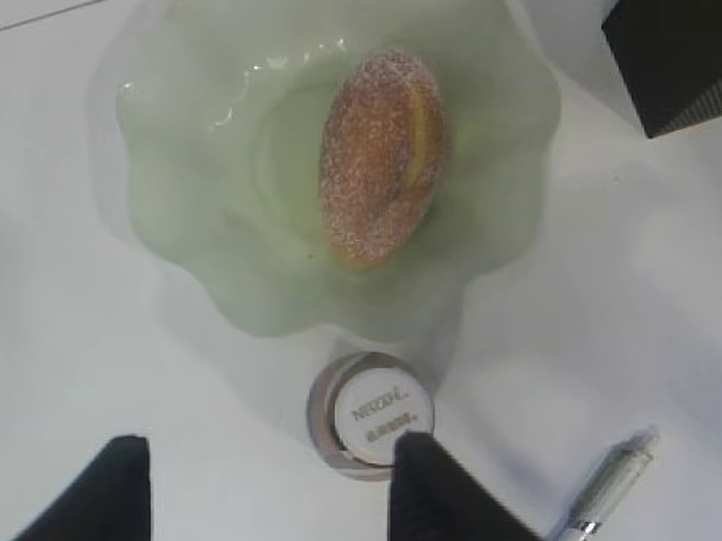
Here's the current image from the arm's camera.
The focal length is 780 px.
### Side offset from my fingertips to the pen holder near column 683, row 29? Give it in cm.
19.5cm to the right.

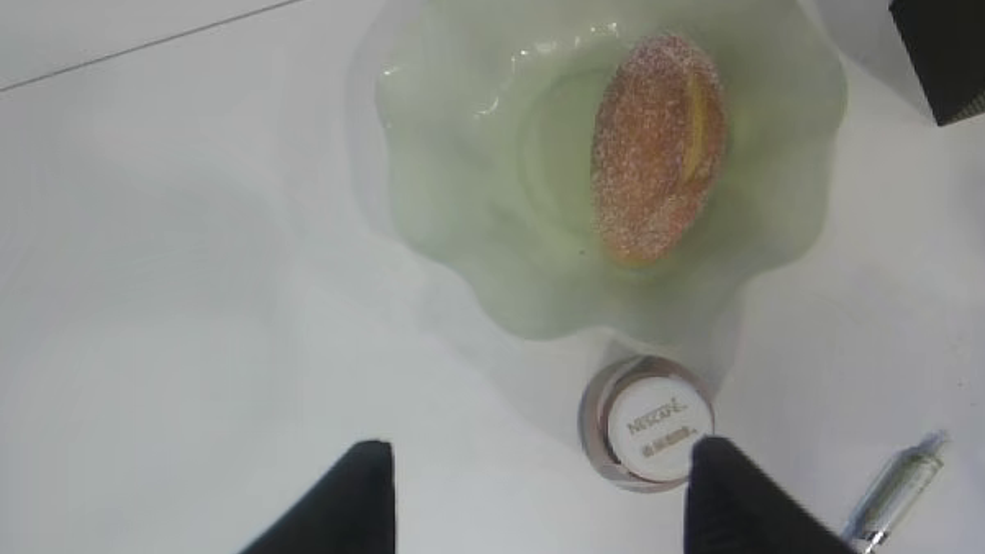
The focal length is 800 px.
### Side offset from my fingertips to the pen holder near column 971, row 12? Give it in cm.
19.3cm to the right.

